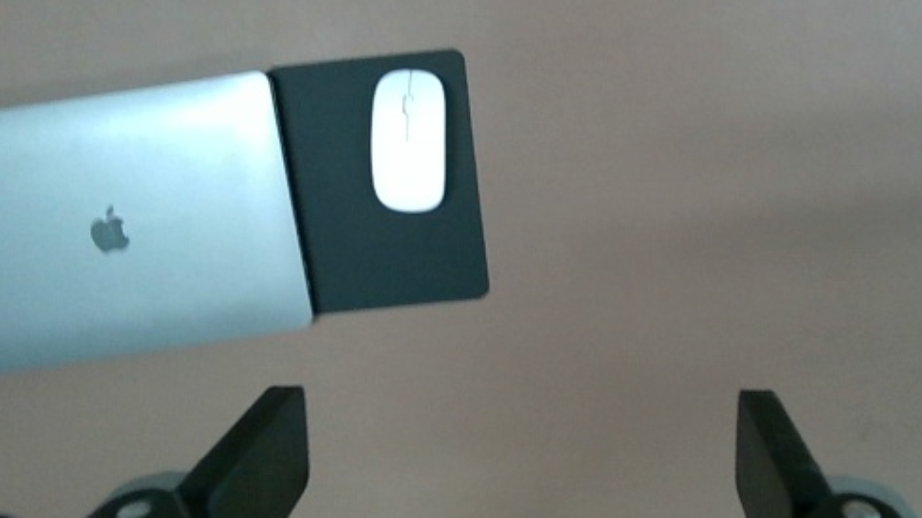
The estimated width of the white mouse seen at [407, 103] is 6.0 cm.
The physical length of the white mouse seen at [407, 103] comes to roughly 11.5 cm.
From the look of it, the silver laptop seen at [127, 225] is 59.1 cm from the camera.
